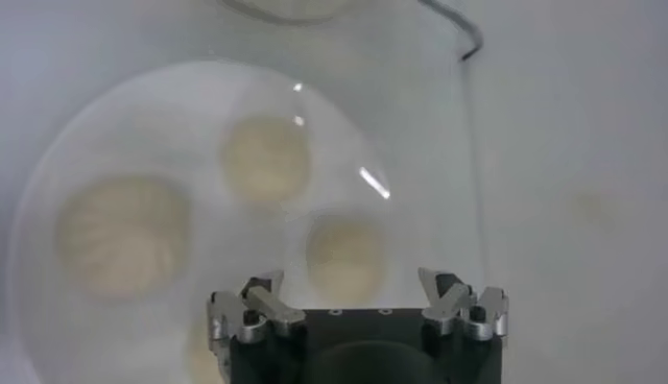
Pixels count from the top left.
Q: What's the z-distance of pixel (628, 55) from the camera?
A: around 39.3 centimetres
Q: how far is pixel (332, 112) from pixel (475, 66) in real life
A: around 27.9 centimetres
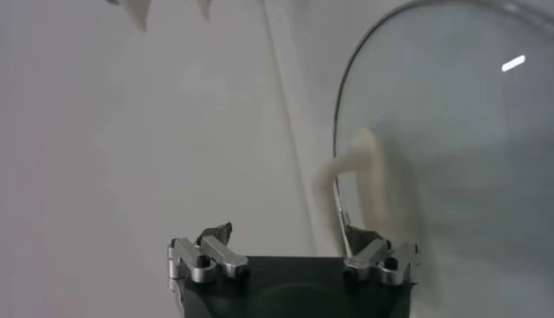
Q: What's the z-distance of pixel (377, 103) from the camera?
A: around 24.7 centimetres
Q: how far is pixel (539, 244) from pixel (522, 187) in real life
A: around 2.8 centimetres
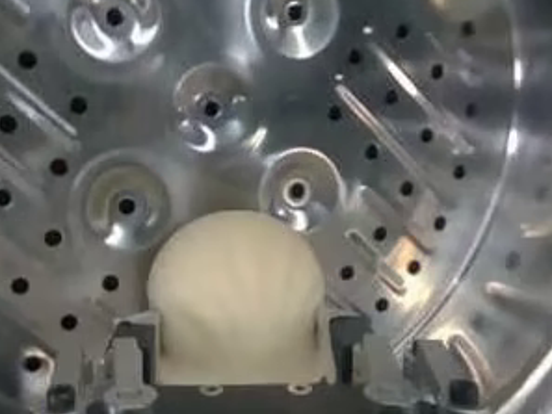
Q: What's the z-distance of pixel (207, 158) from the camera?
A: around 25.0 centimetres
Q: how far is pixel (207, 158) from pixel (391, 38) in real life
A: around 9.6 centimetres
